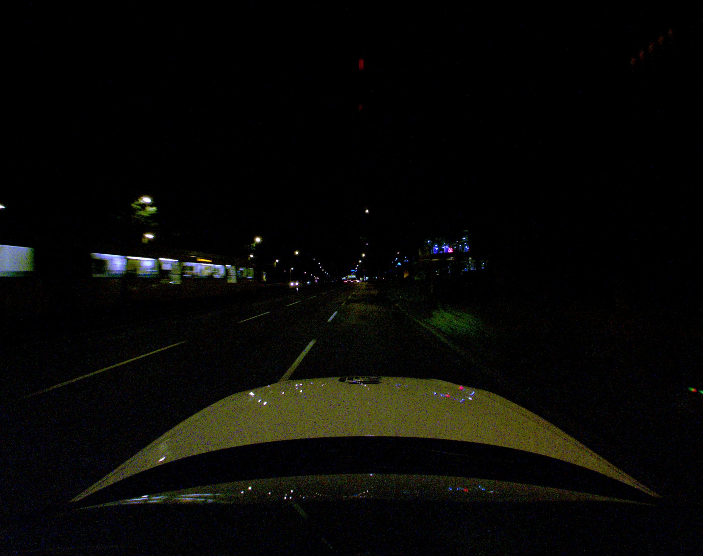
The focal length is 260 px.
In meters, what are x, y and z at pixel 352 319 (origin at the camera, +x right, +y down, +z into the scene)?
(-0.16, 1.62, 10.12)

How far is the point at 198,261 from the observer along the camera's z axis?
19.1 metres

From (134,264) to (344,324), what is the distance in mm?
12460

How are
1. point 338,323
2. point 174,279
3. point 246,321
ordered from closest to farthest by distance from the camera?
point 338,323 → point 246,321 → point 174,279

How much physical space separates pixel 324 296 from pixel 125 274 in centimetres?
1447

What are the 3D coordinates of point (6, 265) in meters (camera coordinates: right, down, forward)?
(-13.56, -0.41, 10.19)

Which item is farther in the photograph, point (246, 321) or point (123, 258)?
point (123, 258)

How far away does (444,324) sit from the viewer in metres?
7.20

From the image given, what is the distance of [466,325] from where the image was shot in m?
6.10

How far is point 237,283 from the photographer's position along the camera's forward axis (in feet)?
80.5

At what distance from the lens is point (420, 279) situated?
5374 cm

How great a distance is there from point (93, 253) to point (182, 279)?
5.68m

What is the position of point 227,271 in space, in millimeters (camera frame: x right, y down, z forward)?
(-11135, -452, 22654)

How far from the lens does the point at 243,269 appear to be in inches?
1126

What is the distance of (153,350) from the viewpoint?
19.4 ft

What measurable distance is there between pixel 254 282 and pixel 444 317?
2449 cm

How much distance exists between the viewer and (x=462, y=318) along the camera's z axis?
6770 mm

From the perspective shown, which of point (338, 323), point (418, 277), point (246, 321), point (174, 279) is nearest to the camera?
point (338, 323)

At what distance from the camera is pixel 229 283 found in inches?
905

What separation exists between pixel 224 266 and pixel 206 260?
242 cm

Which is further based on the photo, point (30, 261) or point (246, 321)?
point (30, 261)

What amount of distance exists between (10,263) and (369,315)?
14.4 metres
